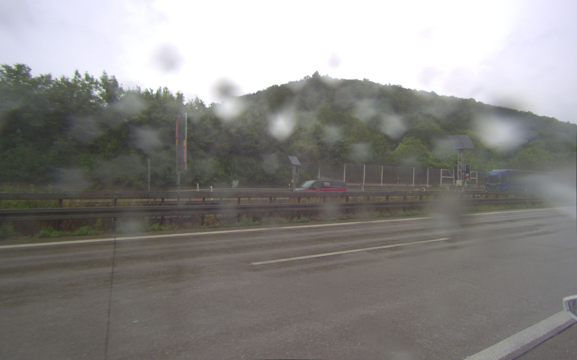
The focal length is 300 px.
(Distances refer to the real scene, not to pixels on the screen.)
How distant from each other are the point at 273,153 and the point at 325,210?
3017 cm

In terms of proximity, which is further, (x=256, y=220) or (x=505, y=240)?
(x=256, y=220)

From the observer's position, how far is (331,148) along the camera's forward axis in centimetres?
4529

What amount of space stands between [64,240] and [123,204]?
2359mm

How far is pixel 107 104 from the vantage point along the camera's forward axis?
104 feet

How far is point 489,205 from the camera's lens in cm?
1896

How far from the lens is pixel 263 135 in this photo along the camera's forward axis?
41.2 m

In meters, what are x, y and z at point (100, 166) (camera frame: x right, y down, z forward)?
(-19.45, -1.60, 30.31)

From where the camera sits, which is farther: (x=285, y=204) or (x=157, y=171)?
(x=157, y=171)

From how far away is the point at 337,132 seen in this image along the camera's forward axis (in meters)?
45.8

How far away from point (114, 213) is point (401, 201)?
41.7 ft

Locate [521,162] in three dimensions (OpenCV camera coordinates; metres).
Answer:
(59.10, -4.93, 75.60)

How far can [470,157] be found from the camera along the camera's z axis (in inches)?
2497

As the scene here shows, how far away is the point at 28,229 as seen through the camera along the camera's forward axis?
25.7ft

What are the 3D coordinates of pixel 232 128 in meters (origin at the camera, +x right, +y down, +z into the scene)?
(-7.19, -6.43, 36.72)

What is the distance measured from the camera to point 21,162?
26170mm

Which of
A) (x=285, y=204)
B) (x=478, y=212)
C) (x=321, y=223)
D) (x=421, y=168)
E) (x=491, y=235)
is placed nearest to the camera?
(x=491, y=235)

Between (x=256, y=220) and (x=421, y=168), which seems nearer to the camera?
(x=256, y=220)

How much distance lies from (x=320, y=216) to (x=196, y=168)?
85.4ft

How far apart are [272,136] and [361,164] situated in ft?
49.8

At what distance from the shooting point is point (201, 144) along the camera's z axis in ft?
123

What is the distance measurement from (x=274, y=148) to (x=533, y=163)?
7365cm

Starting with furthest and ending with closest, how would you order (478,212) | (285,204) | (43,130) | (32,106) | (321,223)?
(43,130) > (32,106) > (478,212) > (285,204) > (321,223)
